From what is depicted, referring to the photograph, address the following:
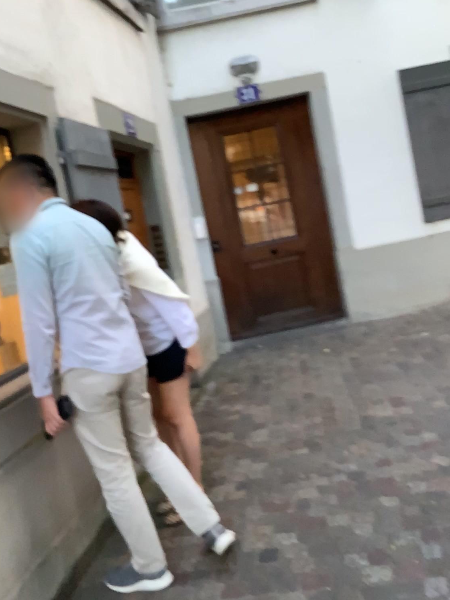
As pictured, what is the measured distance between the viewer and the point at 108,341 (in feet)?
7.90

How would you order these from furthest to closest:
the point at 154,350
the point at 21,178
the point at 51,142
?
the point at 51,142, the point at 154,350, the point at 21,178

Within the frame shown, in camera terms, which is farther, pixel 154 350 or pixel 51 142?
pixel 51 142

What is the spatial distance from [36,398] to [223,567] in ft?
3.19

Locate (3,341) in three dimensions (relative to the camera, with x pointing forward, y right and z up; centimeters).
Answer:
(338, -114, -21)

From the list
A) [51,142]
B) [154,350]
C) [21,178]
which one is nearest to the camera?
[21,178]

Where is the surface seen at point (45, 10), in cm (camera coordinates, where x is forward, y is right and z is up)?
(331, -94, 151)

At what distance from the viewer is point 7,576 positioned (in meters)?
2.28

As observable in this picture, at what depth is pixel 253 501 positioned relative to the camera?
3.10 metres

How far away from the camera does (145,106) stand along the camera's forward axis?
4.61 metres

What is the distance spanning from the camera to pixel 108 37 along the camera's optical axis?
13.8ft

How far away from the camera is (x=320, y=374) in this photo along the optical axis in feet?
15.7

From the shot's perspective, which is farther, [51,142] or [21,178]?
[51,142]

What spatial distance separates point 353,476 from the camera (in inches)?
122

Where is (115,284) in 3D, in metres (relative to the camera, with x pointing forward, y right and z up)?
(2.46, -0.42, 0.06)

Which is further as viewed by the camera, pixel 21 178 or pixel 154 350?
pixel 154 350

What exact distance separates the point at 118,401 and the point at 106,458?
0.21 m

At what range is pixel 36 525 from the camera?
2.49 m

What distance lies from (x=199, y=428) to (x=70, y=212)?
2.13 meters

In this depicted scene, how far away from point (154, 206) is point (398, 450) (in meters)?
2.51

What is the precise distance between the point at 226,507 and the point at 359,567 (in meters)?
0.83

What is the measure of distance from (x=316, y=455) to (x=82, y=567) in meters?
1.28

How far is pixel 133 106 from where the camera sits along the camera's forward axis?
433 centimetres
